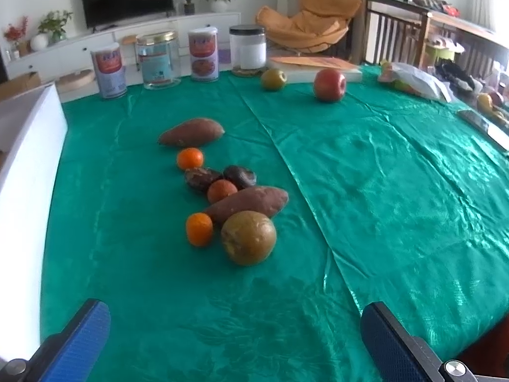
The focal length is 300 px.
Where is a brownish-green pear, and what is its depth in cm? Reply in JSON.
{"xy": [249, 237], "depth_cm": 25.2}
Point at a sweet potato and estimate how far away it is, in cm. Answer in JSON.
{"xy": [248, 204], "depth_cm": 29.0}
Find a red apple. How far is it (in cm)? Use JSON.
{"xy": [329, 84], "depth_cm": 50.2}
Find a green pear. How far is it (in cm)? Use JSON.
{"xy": [273, 79], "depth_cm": 55.8}
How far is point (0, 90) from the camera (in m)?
1.958
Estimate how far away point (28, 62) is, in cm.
214.1
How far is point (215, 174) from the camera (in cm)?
34.1
